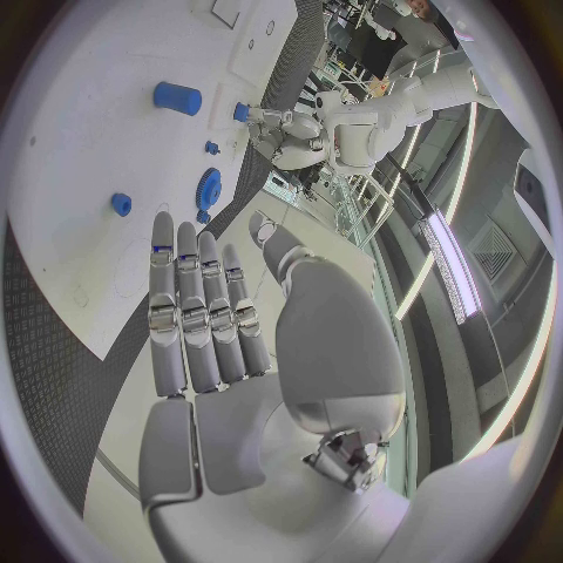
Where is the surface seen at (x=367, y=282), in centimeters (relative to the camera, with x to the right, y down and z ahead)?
(77.0, 0.9, 118.7)

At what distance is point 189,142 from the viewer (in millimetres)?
144

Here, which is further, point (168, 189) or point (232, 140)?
point (232, 140)

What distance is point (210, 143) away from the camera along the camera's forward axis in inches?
7.02

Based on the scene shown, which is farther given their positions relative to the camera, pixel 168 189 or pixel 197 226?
pixel 197 226

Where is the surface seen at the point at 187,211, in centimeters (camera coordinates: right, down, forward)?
(-13.9, -8.7, 21.6)

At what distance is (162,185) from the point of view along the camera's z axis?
0.455 feet

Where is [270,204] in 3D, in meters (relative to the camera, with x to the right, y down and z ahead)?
(-0.044, -0.517, 1.278)

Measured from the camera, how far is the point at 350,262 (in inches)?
47.49

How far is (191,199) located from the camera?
215mm

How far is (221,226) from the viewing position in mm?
446

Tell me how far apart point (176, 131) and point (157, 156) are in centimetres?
2.9

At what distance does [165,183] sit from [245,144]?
22.7 cm

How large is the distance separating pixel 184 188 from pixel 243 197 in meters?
0.37

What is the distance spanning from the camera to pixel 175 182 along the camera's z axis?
158 mm

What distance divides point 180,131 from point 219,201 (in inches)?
8.14

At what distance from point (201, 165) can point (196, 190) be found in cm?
3.3

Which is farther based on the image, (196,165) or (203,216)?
(203,216)

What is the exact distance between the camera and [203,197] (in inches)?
8.90

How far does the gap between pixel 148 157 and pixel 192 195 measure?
0.371 feet

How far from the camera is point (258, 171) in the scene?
1.779ft
